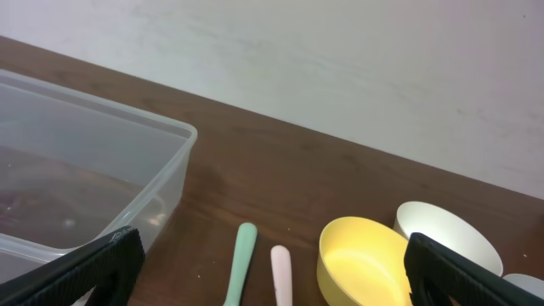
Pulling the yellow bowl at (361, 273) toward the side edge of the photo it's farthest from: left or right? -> left
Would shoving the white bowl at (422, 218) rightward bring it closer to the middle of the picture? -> no
